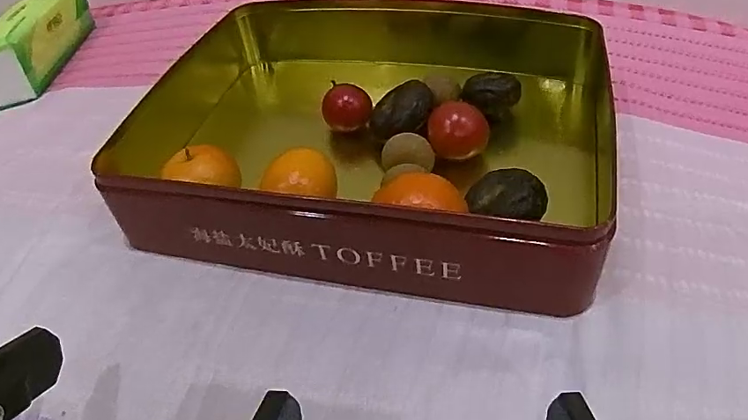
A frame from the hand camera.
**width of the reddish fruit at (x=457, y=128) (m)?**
0.031 m.

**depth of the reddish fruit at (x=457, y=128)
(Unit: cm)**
25.7 cm.

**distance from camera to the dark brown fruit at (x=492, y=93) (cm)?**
27.7 cm.

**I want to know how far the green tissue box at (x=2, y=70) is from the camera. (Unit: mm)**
341 mm.

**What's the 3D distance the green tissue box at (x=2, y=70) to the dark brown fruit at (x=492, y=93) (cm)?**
41.2 cm.

